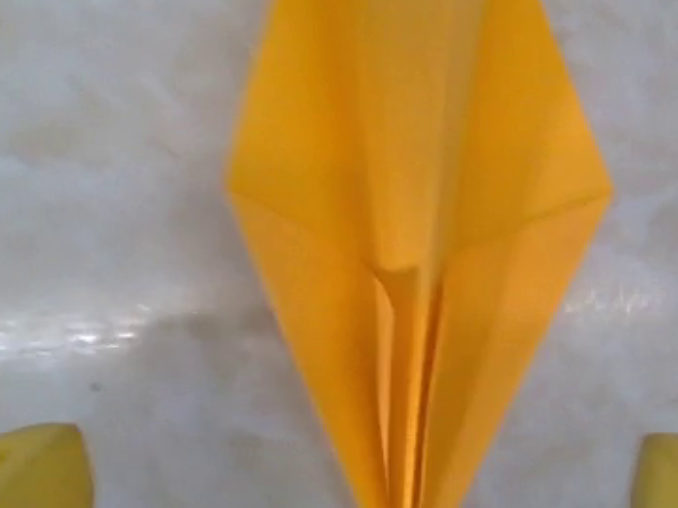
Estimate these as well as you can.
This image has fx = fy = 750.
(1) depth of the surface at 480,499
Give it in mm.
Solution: 239 mm
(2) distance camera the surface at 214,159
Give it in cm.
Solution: 23.3 cm
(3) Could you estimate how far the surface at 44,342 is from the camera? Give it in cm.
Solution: 22.4 cm
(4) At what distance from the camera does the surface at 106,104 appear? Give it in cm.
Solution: 22.9 cm
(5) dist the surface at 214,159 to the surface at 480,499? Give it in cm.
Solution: 13.6 cm
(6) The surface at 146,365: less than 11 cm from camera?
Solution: No
